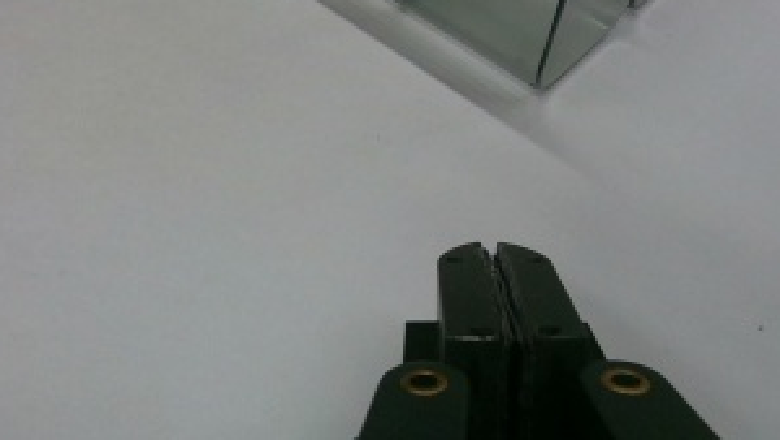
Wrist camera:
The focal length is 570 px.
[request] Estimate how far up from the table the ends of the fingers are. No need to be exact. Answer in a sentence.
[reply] The tool tip's height over the table is 30 millimetres.
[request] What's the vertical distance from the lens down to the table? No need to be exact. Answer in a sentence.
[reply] The lens's height over the table is 129 millimetres.
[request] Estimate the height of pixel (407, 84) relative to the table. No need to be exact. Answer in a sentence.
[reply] Relative to the table, the height of pixel (407, 84) is 0 millimetres.
